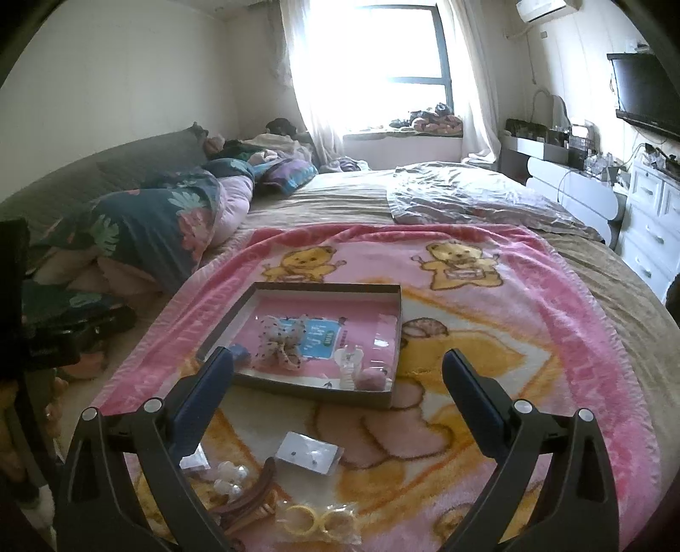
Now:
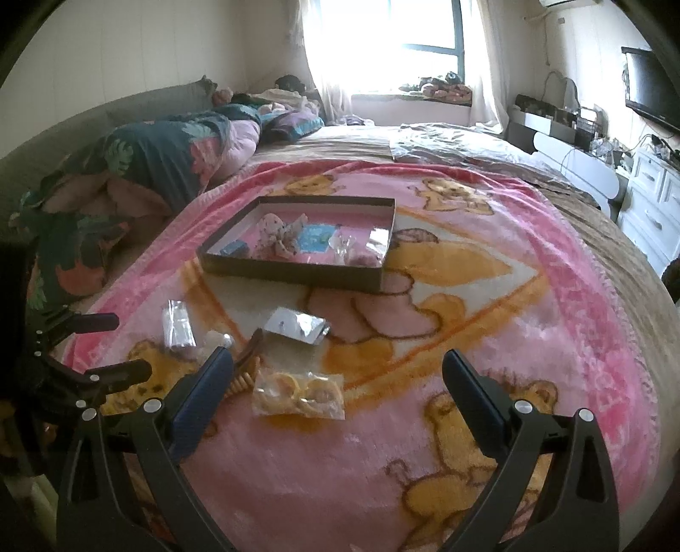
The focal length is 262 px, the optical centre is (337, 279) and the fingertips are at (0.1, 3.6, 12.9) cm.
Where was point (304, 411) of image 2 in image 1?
[324, 538]
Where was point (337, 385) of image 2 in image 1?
[353, 514]
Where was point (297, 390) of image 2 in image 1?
[316, 521]
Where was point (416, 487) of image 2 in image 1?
out of view
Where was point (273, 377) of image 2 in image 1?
[292, 509]
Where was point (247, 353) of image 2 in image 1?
[263, 487]
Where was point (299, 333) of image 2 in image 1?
[312, 463]
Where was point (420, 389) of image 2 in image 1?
[431, 508]
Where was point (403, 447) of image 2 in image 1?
out of view
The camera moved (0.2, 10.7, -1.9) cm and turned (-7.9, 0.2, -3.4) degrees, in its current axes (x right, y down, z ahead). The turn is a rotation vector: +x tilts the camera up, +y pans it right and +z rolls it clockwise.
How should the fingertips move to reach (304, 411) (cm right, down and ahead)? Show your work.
Same point in image 1: (324, 538)
Lens distortion: too large to triangulate
Depth by eye ≈ 20.2 cm
Right of the camera ≈ -2.8 cm
Down from the camera ≈ 11.3 cm
From the fingertips = (right, down, depth) - fingertips = (-2.8, 11.3, 20.2) - (0.1, 3.6, 12.9) = (-2.9, 7.7, 7.3) cm
Between the fingers? no
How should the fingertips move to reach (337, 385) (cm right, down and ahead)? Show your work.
Same point in image 1: (353, 514)
Lens distortion: too large to triangulate
Depth by eye ≈ 22.7 cm
Right of the camera ≈ 0.0 cm
Down from the camera ≈ 9.8 cm
From the fingertips = (right, down, depth) - fingertips = (0.0, 9.8, 22.7) - (0.1, 3.6, 12.9) = (-0.1, 6.2, 9.8) cm
Between the fingers? no
